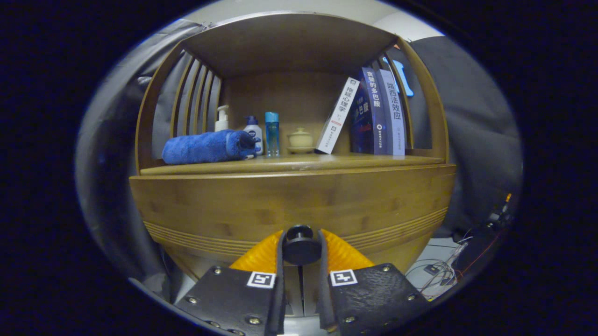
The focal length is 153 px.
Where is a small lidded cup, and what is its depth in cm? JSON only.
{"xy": [300, 139], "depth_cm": 39.3}
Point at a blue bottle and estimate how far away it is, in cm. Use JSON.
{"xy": [272, 133], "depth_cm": 40.6}
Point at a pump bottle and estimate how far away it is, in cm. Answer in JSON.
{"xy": [222, 119], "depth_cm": 38.2}
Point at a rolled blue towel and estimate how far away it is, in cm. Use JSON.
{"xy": [208, 147], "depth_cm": 20.2}
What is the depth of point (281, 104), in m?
0.47
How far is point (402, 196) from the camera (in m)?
0.16
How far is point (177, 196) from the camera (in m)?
0.14
